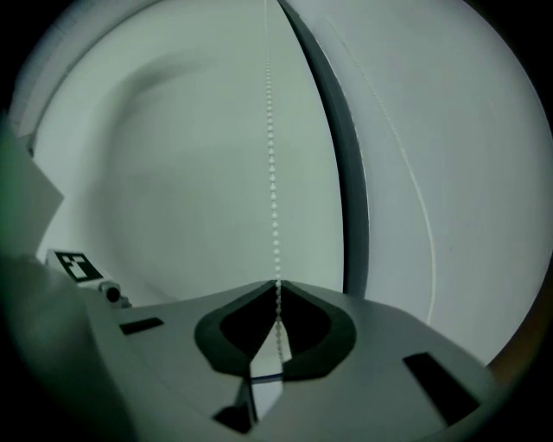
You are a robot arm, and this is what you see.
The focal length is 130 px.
Query: Where along the depth axis is the spot at (308, 112), counting from the camera?
A: 39.6 centimeters B: 19.5 centimeters C: 80.4 centimeters D: 162.9 centimeters
Result: B
Query: Tell me the distance from the viewpoint to the spot at (319, 103).
A: 10.9 centimeters B: 19.4 centimeters
Result: B
Query: Estimate how far the spot at (296, 101) lies from the spot at (308, 112) in the physical scene.
A: 3.2 centimeters B: 10.9 centimeters C: 4.8 centimeters D: 7.2 centimeters
Result: A
Query: I want to know how far the spot at (296, 101) is from the camera.
A: 6.3 centimeters B: 33.6 centimeters C: 19.2 centimeters D: 11.0 centimeters
Result: C
